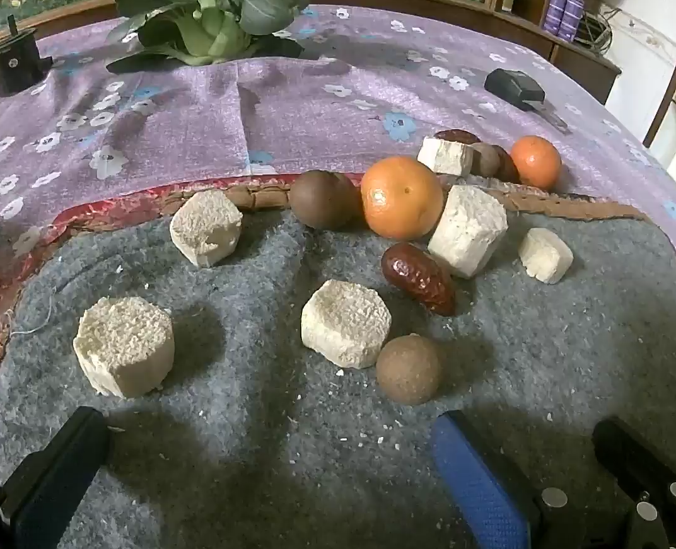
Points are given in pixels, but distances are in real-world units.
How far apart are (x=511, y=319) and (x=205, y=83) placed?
10.00 inches

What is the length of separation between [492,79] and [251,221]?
0.31m

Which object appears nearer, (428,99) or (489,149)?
(489,149)

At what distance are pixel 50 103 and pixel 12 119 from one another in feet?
0.13

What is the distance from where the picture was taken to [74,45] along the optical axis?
0.36 m

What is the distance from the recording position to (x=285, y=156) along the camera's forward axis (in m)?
0.20

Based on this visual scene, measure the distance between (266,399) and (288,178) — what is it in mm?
103

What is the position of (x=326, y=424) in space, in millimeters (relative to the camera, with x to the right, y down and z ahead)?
(-2, 44, 109)

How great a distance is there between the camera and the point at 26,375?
97mm

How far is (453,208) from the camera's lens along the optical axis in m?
0.14

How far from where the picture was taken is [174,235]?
0.13 metres

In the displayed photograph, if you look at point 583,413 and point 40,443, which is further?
point 583,413

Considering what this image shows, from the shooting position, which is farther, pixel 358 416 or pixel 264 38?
pixel 264 38

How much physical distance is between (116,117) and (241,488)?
23.9cm

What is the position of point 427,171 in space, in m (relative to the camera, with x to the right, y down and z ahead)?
(0.036, -0.041, 0.148)

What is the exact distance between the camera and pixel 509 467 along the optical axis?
8.0 cm

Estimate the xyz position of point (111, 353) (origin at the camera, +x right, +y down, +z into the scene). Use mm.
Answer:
(-63, 21, 93)

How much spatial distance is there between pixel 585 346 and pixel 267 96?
9.50 inches

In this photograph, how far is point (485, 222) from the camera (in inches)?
5.46

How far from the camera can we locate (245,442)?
9.9 centimetres

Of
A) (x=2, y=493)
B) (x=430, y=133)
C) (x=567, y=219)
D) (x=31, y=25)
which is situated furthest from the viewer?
(x=31, y=25)

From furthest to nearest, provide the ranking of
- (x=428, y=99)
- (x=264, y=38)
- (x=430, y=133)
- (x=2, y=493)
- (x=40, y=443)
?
1. (x=264, y=38)
2. (x=428, y=99)
3. (x=430, y=133)
4. (x=40, y=443)
5. (x=2, y=493)

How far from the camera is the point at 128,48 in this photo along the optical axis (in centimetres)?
32.9
